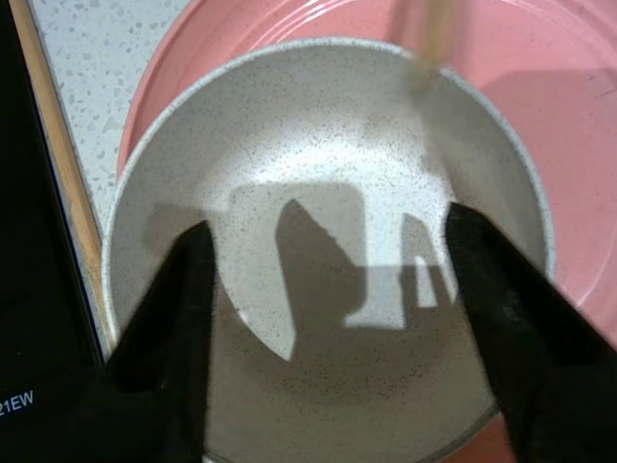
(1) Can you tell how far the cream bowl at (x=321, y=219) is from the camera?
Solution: about 176 mm
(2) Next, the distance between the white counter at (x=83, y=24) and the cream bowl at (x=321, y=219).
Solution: about 144 mm
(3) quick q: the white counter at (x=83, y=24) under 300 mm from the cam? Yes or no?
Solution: yes
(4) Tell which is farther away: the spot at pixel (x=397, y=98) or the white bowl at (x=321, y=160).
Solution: the white bowl at (x=321, y=160)
